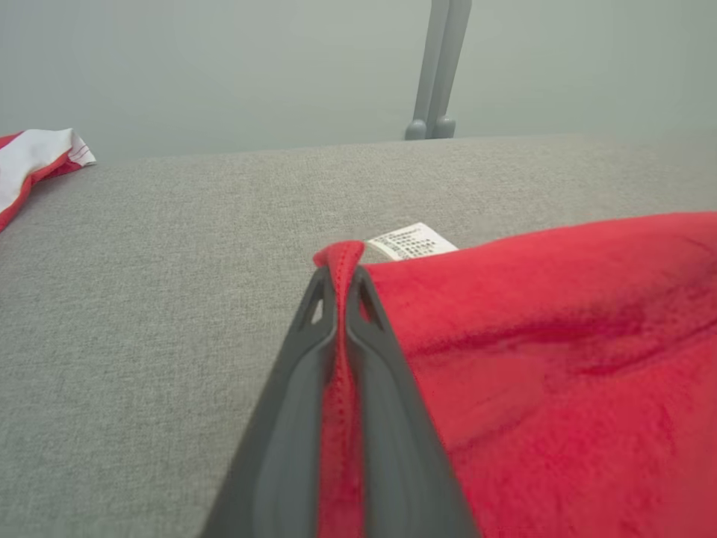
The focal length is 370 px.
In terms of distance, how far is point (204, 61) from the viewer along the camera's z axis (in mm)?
460

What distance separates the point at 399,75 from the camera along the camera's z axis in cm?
55.4

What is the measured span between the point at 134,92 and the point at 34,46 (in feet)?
0.388

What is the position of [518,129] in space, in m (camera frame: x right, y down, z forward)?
(0.303, -0.264, 0.697)

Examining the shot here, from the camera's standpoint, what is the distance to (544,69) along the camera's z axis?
24.40 inches

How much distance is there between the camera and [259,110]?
1.742 ft

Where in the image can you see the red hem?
[340,328]

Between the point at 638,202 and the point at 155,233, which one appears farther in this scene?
the point at 638,202

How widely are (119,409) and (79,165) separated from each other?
255 mm

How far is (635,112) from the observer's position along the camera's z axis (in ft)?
2.429

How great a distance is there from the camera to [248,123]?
0.539 metres

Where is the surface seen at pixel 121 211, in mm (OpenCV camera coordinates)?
(-166, -40, 239)

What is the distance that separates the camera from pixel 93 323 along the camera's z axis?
0.175m

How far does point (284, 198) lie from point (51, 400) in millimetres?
177

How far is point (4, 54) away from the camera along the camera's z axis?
380mm

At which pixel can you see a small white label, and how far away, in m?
(411, 241), 0.229 m

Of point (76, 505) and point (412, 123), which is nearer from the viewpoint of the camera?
point (76, 505)

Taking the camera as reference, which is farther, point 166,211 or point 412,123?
point 412,123

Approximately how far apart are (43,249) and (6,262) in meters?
0.021
